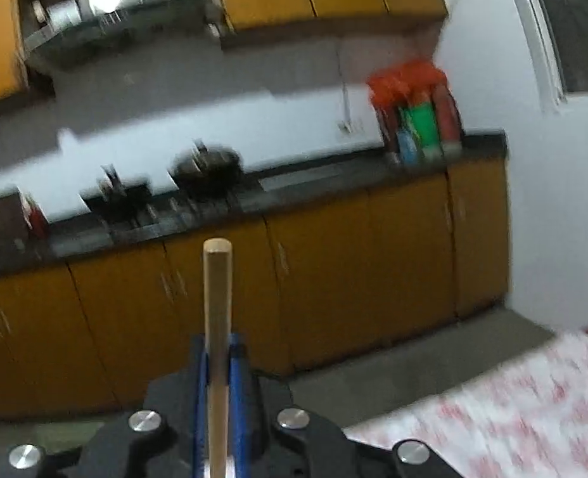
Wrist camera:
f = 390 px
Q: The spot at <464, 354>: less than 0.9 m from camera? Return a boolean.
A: false
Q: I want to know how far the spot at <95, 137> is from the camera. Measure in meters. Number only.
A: 1.73
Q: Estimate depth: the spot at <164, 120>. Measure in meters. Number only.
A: 1.80
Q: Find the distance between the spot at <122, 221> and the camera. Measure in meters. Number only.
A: 1.52
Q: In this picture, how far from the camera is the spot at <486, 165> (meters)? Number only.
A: 1.62
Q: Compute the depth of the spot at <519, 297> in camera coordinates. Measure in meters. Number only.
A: 1.74
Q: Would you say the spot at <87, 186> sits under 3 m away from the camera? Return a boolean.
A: true
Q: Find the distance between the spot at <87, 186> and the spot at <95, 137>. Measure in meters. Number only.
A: 0.26
